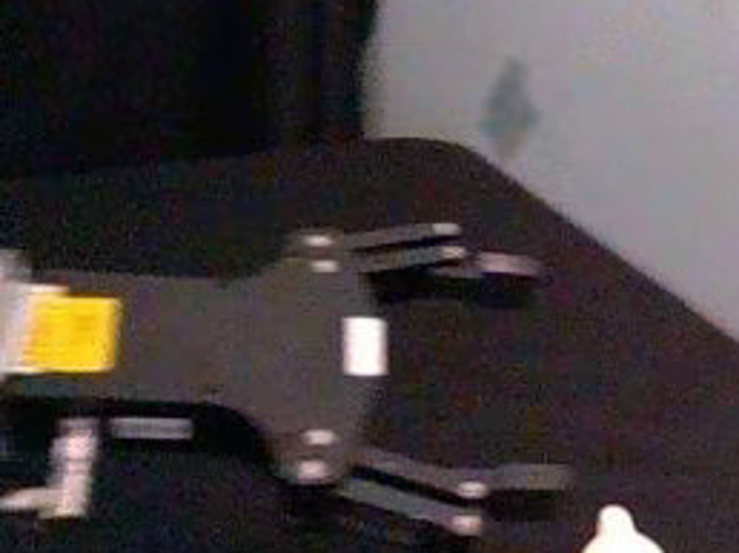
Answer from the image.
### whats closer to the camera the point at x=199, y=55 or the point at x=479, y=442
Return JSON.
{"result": "point at x=479, y=442"}

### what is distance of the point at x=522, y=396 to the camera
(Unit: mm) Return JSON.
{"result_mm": 542}

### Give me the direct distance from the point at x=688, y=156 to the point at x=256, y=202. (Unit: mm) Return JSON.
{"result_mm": 281}

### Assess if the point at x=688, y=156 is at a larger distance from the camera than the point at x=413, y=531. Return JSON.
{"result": true}

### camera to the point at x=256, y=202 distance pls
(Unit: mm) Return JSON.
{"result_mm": 739}

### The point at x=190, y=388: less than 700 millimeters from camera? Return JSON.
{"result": true}

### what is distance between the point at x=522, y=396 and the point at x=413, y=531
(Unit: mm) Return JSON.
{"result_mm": 255}

